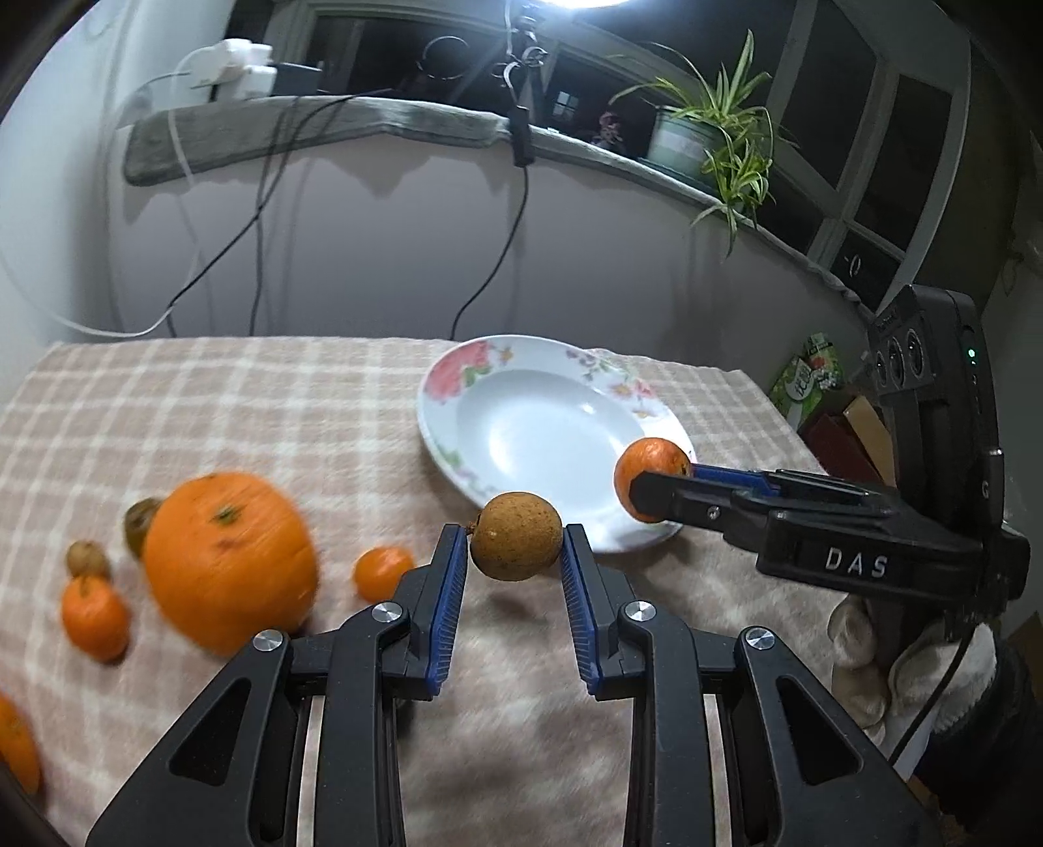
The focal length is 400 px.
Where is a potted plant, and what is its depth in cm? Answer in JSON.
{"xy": [711, 139], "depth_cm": 40.4}
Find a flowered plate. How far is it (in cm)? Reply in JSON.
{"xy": [512, 413], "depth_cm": 27.0}
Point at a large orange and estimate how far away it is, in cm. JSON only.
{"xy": [229, 554], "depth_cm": 10.2}
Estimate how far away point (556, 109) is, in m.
0.865
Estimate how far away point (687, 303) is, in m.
0.563
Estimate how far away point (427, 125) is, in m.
0.304
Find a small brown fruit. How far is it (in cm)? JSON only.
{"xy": [515, 542], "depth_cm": 10.7}
